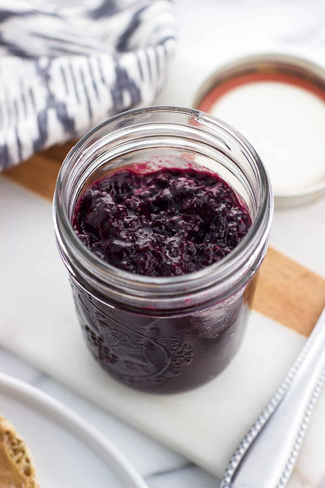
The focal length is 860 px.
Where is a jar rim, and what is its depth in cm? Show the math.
Pixel: (170, 281)
Edge pixels: (55, 230), (271, 214)
Apparent size = sqrt((271 - 55)**2 + (230 - 214)**2) = 217 px
Real size ~ 7.0 cm
Depth = focal length * real size / apparent size = 860 * 7.0 / 217 = 27.7 cm
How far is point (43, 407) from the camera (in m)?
0.345
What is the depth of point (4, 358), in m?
0.373
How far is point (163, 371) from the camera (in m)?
0.333
